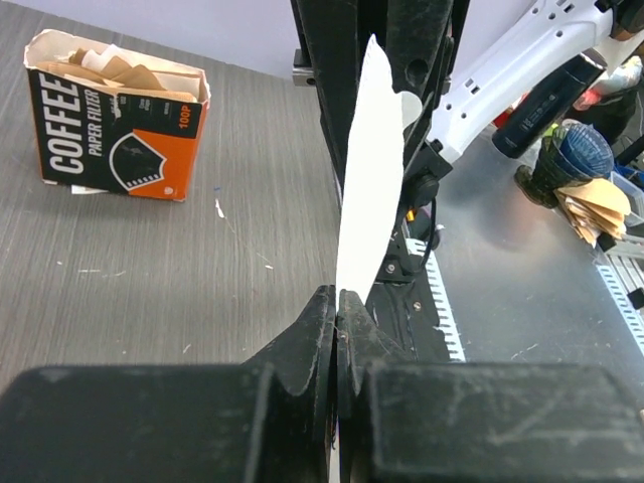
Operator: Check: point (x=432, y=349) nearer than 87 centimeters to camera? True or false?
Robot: true
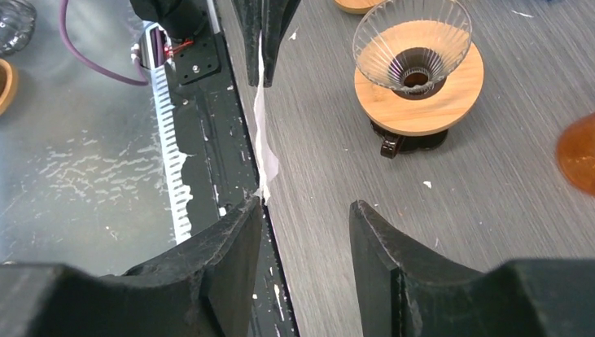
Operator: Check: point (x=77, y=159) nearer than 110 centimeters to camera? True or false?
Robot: true
